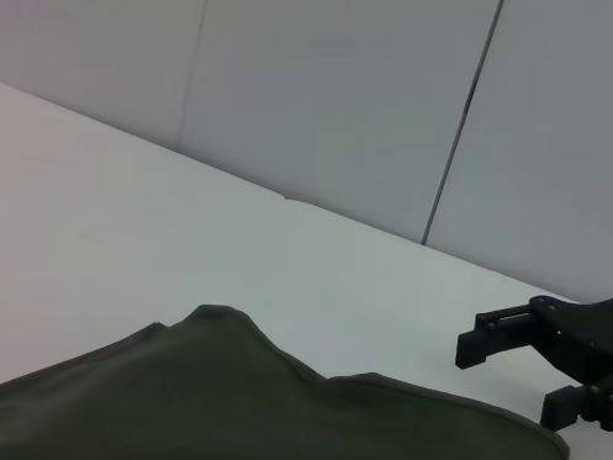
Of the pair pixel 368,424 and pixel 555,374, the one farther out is pixel 555,374.
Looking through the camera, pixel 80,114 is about 108 cm away.
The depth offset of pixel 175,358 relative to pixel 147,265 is -14 cm.
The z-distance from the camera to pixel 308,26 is 91 cm.
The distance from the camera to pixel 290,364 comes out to 48 cm.
